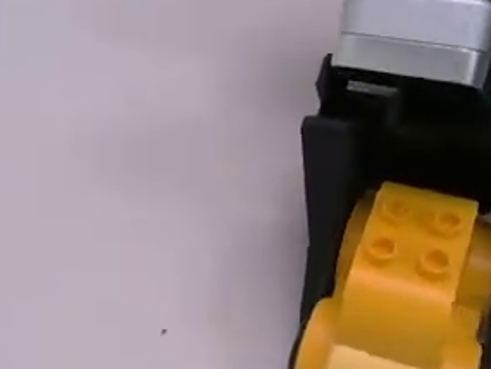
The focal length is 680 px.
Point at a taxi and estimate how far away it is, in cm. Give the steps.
Location: (405, 314)
Edges: (322, 301), (480, 336)
Span in the image = √((480 - 322)² + (336 - 301)²) = 162 px
Physical span ≈ 5.2 cm
Distance = focal length × physical span / span in the image = 680 × 5.2 / 162 = 21.8 cm
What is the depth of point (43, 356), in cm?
26.2
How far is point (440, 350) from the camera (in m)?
0.205
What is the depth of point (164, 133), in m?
0.346
